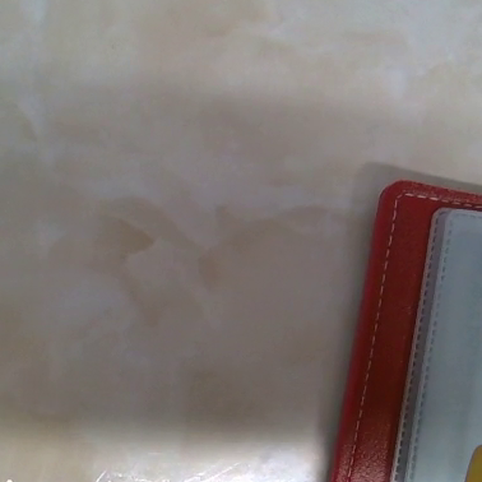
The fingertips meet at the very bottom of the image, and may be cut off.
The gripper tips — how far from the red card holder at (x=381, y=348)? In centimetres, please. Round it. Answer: 5
